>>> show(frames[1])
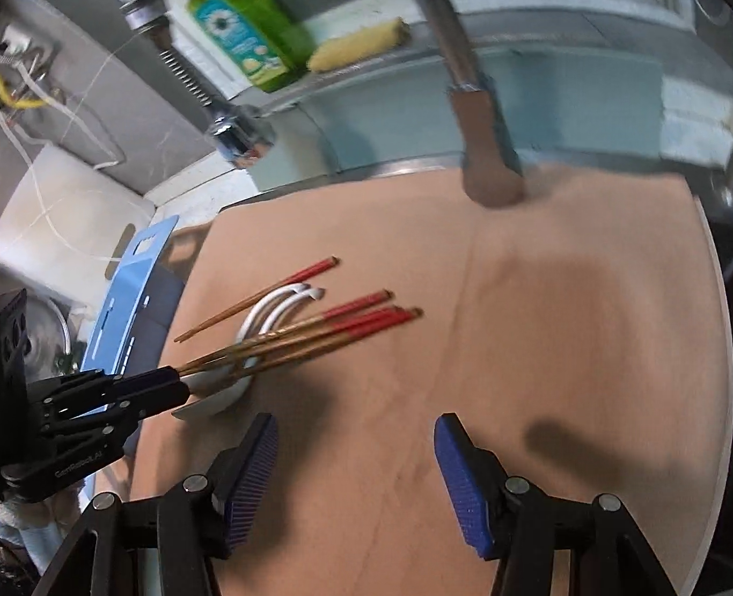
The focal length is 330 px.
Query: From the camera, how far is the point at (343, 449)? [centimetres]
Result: 19.7
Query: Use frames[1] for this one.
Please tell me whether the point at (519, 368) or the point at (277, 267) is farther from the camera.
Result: point at (277, 267)
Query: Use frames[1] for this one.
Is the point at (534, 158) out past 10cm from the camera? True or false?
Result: true
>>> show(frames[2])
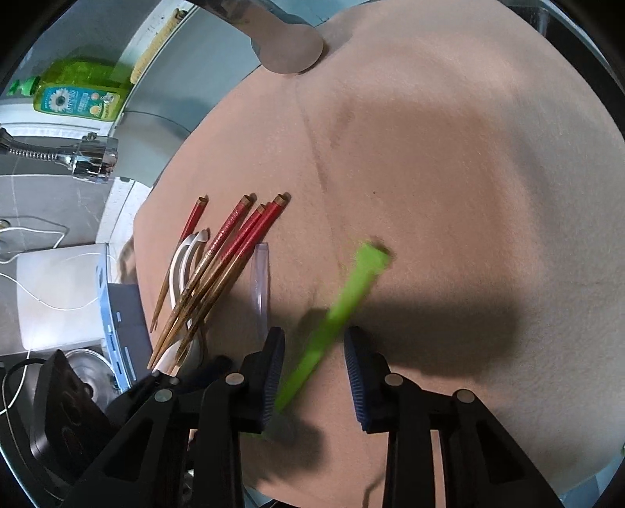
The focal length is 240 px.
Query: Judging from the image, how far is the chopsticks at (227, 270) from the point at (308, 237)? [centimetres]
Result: 6.4
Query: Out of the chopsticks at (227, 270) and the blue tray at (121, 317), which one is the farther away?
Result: blue tray
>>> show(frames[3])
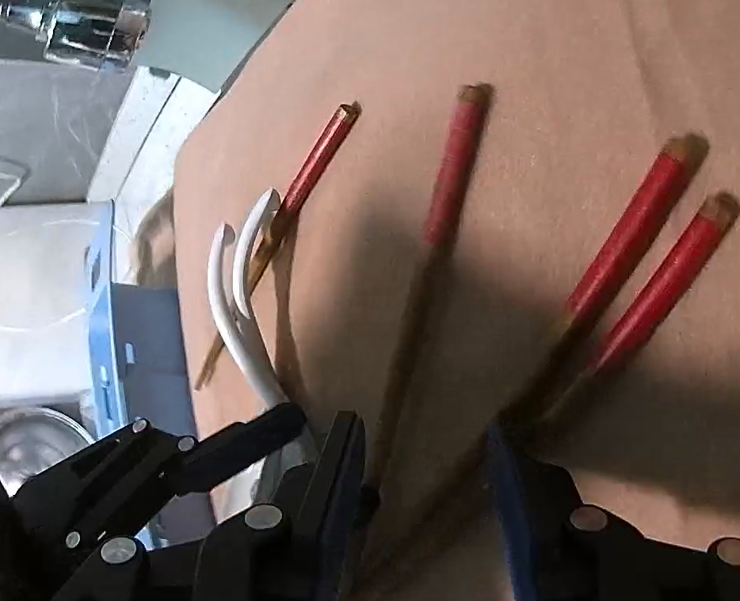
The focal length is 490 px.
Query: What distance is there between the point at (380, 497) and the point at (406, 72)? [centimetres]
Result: 15.5
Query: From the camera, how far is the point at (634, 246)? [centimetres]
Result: 9.9
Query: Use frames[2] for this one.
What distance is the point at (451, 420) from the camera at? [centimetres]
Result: 6.0
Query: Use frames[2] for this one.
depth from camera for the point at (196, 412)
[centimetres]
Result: 6.1
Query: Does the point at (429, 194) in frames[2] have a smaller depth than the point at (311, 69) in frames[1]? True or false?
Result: true
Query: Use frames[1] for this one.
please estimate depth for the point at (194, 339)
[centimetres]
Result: 32.4
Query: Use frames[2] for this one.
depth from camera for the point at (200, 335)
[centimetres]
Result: 19.1
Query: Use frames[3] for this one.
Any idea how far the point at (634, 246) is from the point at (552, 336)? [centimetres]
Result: 3.1
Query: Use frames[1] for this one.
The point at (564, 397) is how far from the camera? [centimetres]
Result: 15.3
